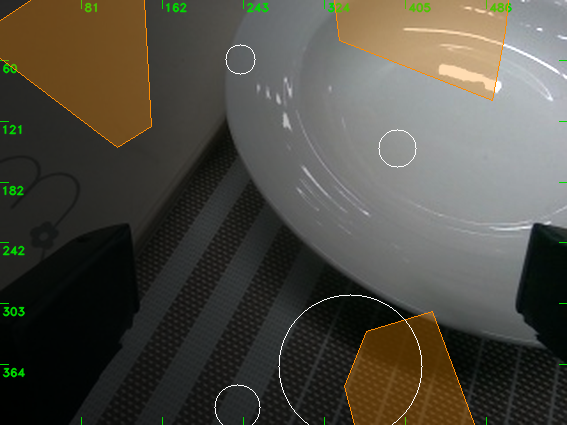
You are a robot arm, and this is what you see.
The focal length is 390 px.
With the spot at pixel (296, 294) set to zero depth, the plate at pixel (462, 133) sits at 3.0 centimeters.
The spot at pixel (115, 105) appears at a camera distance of 19.0 centimeters.
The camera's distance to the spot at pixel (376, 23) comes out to 19.5 centimeters.
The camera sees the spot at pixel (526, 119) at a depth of 18.3 centimeters.
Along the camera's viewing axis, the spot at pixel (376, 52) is 19.4 centimeters out.
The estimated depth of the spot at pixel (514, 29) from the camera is 19.9 centimeters.
